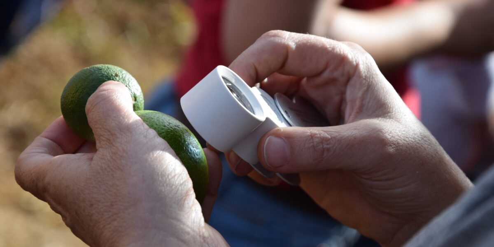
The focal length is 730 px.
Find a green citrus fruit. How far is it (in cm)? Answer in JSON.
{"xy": [180, 147], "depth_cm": 33.3}
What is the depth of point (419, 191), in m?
0.353
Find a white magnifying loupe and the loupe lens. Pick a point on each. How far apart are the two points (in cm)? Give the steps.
White magnifying loupe: at (244, 116), depth ~ 32.0 cm
Loupe lens: at (238, 94), depth ~ 34.2 cm
Difference across the image ~ 1.1 cm
Depth difference = 34.2 - 32.0 = 2.2 cm
Straight-line distance = sqrt(difference across the image**2 + depth difference**2) = sqrt(1.1**2 + 2.2**2) = 2.5 cm
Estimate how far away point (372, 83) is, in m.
0.357
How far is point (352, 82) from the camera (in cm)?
36.3
